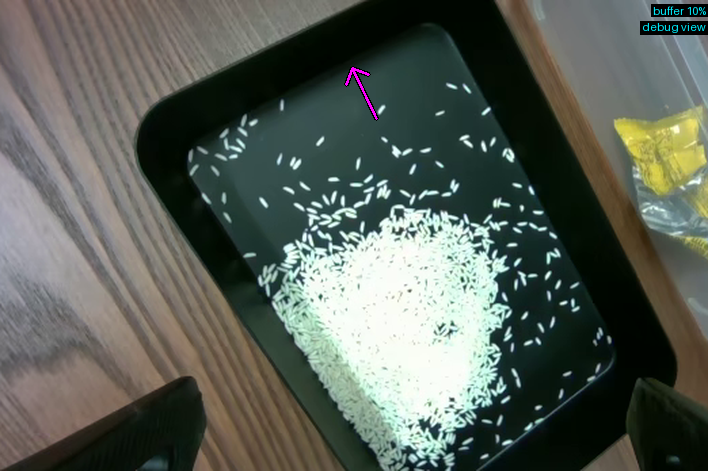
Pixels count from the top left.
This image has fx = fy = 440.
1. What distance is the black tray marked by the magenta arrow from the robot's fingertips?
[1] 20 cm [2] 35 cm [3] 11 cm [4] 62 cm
[1]
